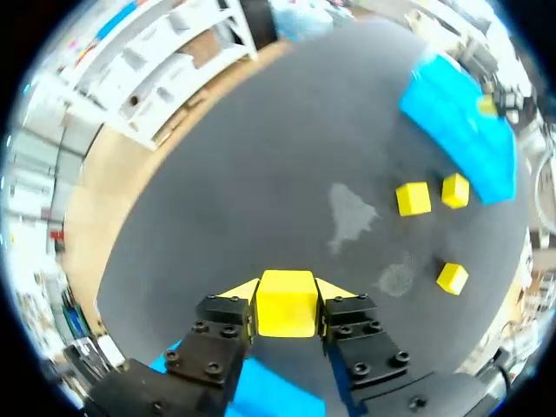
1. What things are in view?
In view are a black gripper, yellow cubes, a dark grey surface, bright blue pieces, a white shelf unit and a wooden floor.
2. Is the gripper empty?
No, it isn't empty.
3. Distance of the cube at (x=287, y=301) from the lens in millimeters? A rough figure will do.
91 mm
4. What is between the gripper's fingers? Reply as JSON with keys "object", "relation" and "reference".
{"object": "yellow cube", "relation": "between", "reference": "gripper fingers"}
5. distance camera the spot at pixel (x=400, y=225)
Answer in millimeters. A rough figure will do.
188 mm
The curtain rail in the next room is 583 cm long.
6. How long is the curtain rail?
The curtain rail is 583 cm long.
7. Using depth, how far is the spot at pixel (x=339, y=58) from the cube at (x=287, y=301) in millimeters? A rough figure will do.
355 mm
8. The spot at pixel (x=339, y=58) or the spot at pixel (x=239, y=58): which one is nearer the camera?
The spot at pixel (x=339, y=58)
